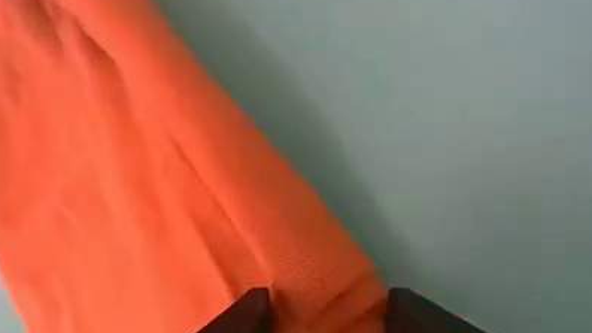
- Please tell me how far I should go up or down in the gripper's frame to center on the cloth seen at x=154, y=214. Tell me briefly.
- About 0.4 in up.
- how far till the fingertips are even with the cloth seen at x=154, y=214
Tell me briefly.
- That'd be 1.7 in.
- How far left/right must the TCP travel to sit in line with the cloth seen at x=154, y=214? Tell me briefly.
- Looks like 1.9 in left.
